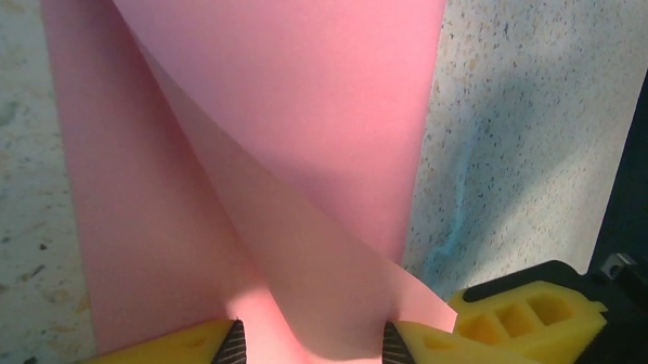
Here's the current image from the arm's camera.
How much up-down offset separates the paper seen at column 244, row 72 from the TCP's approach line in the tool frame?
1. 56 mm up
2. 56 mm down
1
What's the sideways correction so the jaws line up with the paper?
13 mm left
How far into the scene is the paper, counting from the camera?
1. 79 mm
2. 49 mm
1
